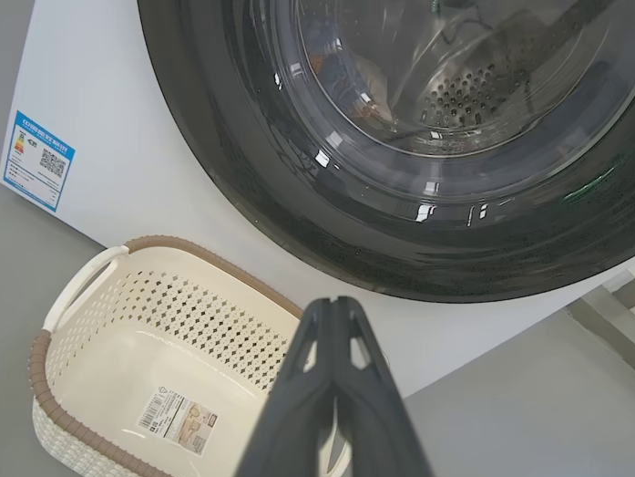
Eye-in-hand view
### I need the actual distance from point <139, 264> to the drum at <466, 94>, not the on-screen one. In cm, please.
34.9

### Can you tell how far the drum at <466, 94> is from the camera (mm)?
363

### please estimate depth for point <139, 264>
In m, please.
0.456

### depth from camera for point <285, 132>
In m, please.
0.378

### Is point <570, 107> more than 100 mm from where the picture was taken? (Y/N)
Y

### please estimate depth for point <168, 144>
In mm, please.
428

